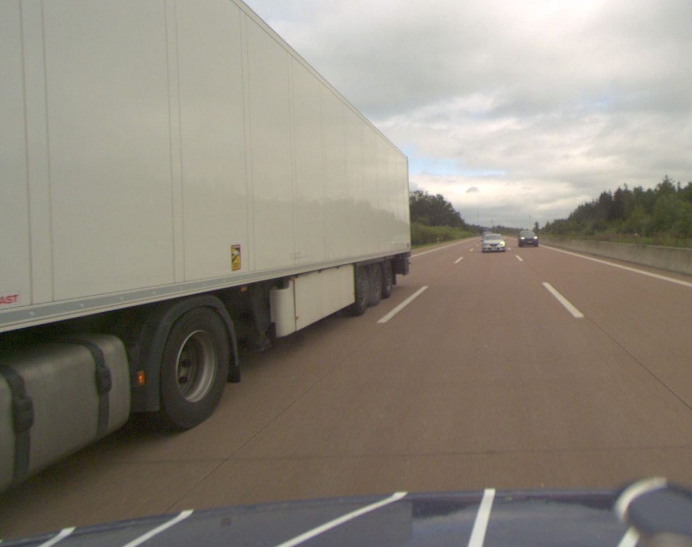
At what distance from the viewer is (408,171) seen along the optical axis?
1544cm

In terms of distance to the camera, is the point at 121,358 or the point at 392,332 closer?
the point at 121,358

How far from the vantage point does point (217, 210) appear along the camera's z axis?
5.04 meters

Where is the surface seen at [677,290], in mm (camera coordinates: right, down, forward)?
(8169, 505, 10901)

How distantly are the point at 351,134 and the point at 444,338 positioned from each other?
13.3ft

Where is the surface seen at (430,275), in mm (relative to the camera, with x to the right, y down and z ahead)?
(3363, 121, 19481)

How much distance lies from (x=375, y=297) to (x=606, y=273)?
9.56 m

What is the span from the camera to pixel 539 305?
10290mm

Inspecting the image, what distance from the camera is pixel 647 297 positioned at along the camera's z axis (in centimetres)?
1017

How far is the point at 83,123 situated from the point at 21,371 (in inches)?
60.1

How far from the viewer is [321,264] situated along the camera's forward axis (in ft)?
25.4

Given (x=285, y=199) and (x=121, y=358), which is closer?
(x=121, y=358)

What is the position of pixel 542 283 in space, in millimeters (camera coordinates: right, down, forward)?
(5957, 351, 14463)

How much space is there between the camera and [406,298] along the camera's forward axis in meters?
13.3

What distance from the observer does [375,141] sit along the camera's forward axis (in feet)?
36.5

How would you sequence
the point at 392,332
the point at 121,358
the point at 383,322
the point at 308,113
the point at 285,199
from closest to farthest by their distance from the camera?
the point at 121,358 → the point at 285,199 → the point at 308,113 → the point at 392,332 → the point at 383,322

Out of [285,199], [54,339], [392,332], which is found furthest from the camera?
[392,332]

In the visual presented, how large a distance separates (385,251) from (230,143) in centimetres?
696

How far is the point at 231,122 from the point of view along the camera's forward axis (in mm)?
5288

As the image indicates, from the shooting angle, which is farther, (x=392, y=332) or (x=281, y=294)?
(x=392, y=332)

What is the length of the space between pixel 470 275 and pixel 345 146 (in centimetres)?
1085

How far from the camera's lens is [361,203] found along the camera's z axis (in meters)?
9.83

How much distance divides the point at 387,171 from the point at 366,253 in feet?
9.92
